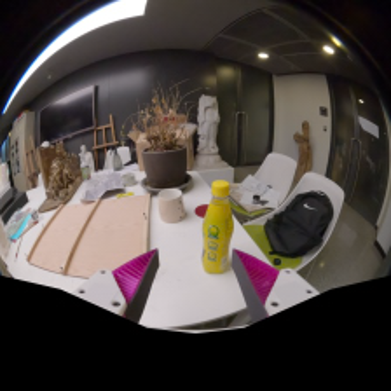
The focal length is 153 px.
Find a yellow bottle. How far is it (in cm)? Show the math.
Position in the image: (217, 229)
Edges: (203, 227), (233, 227)
Span in the image = 233 − 203 = 30 px
Actual span ≈ 5.7 cm
Distance = focal length × actual span ÷ span in the image = 153 × 5.7 ÷ 30 = 29.1 cm
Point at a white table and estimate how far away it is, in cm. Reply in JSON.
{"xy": [184, 288], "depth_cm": 30.2}
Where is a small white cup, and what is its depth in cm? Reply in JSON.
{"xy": [171, 206], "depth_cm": 50.2}
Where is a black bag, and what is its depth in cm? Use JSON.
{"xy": [301, 224], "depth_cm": 67.3}
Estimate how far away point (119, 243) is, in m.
0.421
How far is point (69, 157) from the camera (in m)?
0.789
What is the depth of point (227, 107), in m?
2.898
